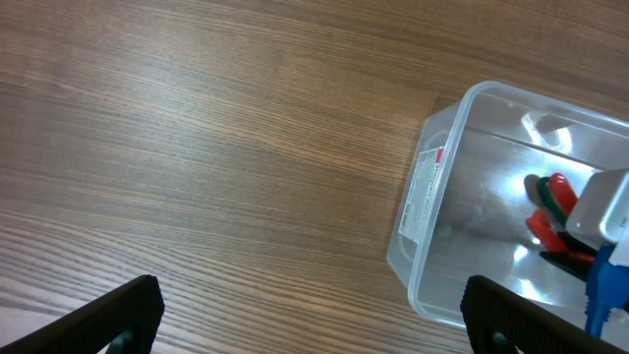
* **viewer distance to pixel column 119, row 165 (inches):** 12.3
* **distance from camera to pixel column 145, row 260 (inches):** 12.5
* **pixel column 426, row 47 distance to camera (inches):** 13.0
* **straight-line distance pixel column 426, row 47 to pixel column 167, row 231 (inches):** 12.8
* **pixel column 156, row 76 to pixel column 552, row 68 dist (inches):** 16.3
* **distance camera to pixel column 156, row 76 (inches):** 12.3
* **depth reading for pixel column 167, row 231 (inches):** 12.5
* **pixel column 552, row 68 distance from viewpoint (inches):** 13.4
